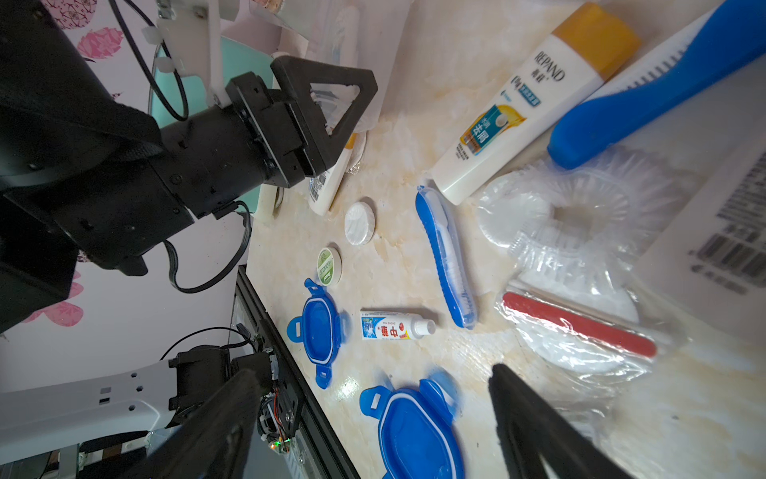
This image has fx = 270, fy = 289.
Measure the sideways offset of the blue lid located at x=418, y=430 from the jaws.
[A] right by 1.5 inches [B] left by 1.5 inches
Answer:
[A] right by 1.5 inches
How far are the tips of the gripper jaws from the wrapped red file located at x=580, y=327?
[A] 2.5 inches [B] 8.7 inches [C] 4.6 inches
Answer:
[C] 4.6 inches
Along the direction of approach, how far does the blue lid located at x=418, y=430 lie ahead of the tips?
[A] 2.8 inches [B] 5.0 inches [C] 8.9 inches [D] 1.5 inches
Answer:
[A] 2.8 inches
Going by the picture from the wrist, should the gripper shift up or shift down to point at the blue lid located at x=418, y=430?
[A] up [B] down
Answer:
[B] down
